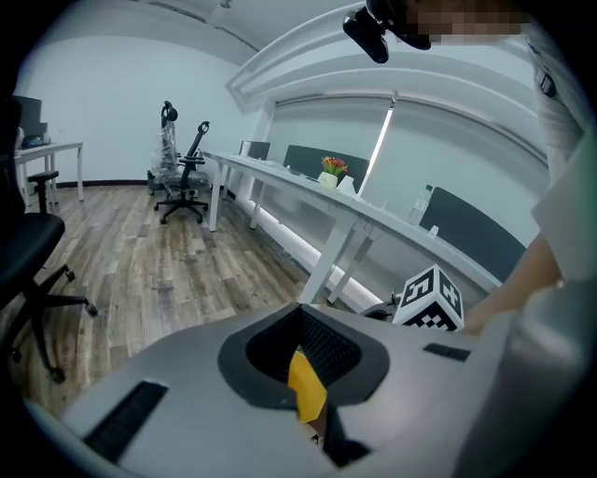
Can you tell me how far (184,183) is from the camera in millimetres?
1065

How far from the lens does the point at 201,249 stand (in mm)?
1026

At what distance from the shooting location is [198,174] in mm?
1290

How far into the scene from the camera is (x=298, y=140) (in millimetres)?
1538

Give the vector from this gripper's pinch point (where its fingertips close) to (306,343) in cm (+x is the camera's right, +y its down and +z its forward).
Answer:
(-0.2, 2.7, -2.0)

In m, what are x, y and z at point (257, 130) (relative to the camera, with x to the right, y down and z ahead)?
(-0.625, -1.643, 1.844)

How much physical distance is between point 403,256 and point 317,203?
0.924 m

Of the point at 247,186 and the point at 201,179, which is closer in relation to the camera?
the point at 201,179

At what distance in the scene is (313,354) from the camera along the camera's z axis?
0.267ft

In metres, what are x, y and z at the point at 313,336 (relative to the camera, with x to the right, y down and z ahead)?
(0.011, 0.069, 0.084)

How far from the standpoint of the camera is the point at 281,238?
1.542m

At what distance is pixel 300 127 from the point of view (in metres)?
1.489

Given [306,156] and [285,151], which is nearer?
[306,156]

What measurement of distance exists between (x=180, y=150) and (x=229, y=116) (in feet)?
3.501

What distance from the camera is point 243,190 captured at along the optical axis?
2.195 meters

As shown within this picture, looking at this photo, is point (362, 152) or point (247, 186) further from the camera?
point (247, 186)

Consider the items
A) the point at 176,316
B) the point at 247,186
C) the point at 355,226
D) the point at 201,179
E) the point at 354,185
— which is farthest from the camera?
the point at 247,186

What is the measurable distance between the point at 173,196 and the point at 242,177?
1.058 metres

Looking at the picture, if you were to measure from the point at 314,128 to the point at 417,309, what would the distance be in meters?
1.796

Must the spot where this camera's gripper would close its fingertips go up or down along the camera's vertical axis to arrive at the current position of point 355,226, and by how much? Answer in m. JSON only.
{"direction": "up", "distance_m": 0.079}

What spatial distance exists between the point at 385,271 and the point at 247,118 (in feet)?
9.916

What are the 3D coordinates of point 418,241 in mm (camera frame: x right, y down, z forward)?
(241, 11, 233)

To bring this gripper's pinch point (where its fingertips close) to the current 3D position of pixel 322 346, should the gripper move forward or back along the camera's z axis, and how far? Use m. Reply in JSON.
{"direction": "back", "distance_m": 0.035}

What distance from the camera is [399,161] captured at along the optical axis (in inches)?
34.37

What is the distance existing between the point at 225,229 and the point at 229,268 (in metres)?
0.628

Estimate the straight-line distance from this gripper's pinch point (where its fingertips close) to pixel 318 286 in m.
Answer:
0.368

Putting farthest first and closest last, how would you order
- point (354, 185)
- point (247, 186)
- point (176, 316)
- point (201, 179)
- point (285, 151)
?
1. point (247, 186)
2. point (285, 151)
3. point (201, 179)
4. point (354, 185)
5. point (176, 316)
